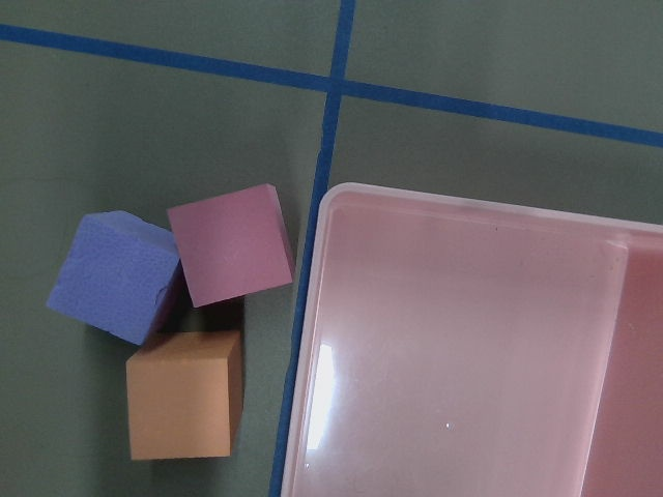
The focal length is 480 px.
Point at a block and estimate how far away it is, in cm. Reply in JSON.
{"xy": [231, 238], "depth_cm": 27.9}
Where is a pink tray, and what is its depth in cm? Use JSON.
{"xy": [482, 356], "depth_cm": 35.4}
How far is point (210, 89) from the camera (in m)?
0.324
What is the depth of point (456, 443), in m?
0.361
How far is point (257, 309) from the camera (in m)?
0.343
